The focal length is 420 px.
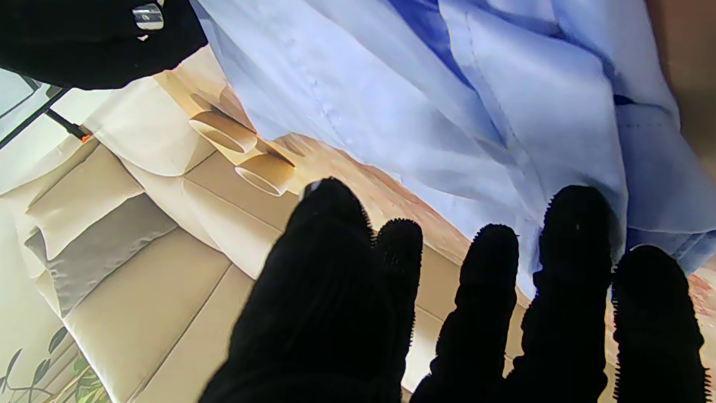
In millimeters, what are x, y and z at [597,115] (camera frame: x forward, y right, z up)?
(95, 58, 21)

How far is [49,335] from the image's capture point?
0.670 metres

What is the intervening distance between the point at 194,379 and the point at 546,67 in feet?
1.839

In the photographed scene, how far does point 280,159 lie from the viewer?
0.720 m

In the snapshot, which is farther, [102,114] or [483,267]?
[102,114]

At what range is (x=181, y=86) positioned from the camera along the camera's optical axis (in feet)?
3.207

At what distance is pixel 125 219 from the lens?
78.1cm

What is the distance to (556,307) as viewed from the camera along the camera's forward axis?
0.097 meters

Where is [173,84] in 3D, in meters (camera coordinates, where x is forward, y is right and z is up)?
(0.993, -0.403, 0.257)

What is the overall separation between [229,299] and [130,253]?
237 millimetres

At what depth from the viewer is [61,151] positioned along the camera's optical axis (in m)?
1.006

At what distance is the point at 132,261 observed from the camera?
0.707 meters

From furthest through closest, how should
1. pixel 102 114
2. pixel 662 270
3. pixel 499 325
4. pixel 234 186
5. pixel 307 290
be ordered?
pixel 102 114 > pixel 234 186 > pixel 499 325 > pixel 662 270 > pixel 307 290

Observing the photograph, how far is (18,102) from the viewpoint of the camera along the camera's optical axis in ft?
6.120

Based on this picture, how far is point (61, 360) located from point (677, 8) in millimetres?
781

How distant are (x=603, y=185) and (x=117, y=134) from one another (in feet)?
3.391

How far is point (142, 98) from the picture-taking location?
101.5cm

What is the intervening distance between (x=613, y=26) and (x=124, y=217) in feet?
2.757

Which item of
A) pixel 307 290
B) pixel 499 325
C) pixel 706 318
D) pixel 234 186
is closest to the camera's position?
pixel 307 290

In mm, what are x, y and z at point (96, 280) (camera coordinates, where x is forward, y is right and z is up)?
(708, -412, -127)

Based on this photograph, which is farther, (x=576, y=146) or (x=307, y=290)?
(x=576, y=146)

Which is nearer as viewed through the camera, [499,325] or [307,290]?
[307,290]

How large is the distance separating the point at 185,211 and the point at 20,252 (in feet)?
1.163
